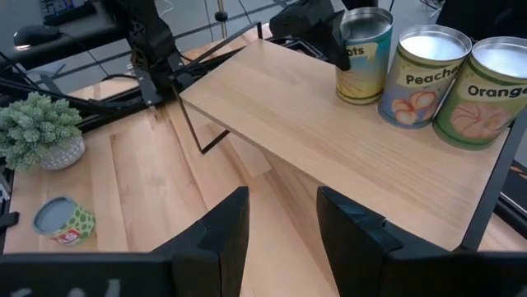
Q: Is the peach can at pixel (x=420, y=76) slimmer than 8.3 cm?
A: yes
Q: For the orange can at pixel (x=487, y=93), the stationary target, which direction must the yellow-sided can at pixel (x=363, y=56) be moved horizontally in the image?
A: right
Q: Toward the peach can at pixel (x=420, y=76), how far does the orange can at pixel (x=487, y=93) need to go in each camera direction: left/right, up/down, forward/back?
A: 4.8 cm to the left; 2.3 cm up; 2.5 cm forward
